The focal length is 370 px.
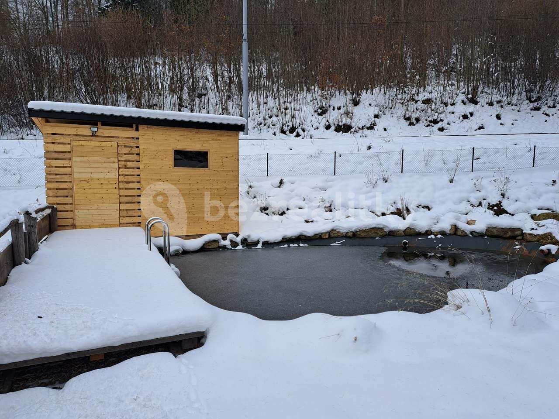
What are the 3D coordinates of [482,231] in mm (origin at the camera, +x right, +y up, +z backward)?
(6030, -641, -10953)

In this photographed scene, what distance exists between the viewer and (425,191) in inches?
523

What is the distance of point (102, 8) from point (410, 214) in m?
22.3

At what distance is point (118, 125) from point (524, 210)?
12.2 metres

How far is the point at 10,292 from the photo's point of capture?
14.4 ft

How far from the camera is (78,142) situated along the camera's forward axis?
8.63 meters

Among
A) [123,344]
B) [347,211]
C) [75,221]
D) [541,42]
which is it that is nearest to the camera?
[123,344]

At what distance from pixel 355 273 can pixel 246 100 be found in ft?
28.5

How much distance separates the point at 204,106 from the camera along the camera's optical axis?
829 inches

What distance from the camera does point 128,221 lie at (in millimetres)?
9297

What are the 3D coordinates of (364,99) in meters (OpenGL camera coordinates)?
(4.82, 6.20, -20.86)

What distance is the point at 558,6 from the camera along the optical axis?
65.4 ft

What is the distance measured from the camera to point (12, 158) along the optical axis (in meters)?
14.0

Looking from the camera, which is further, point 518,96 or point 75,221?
point 518,96

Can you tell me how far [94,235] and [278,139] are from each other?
1164cm

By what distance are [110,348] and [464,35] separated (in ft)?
80.5

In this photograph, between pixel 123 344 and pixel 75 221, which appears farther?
pixel 75 221

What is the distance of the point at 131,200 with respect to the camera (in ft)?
30.5

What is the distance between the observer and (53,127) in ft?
27.7

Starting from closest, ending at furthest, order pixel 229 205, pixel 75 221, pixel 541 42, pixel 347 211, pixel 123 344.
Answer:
1. pixel 123 344
2. pixel 75 221
3. pixel 229 205
4. pixel 347 211
5. pixel 541 42

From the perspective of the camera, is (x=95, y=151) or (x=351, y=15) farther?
(x=351, y=15)

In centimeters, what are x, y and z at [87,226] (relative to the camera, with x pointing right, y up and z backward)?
(-458, -41, -884)

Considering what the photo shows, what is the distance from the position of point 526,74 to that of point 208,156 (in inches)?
764
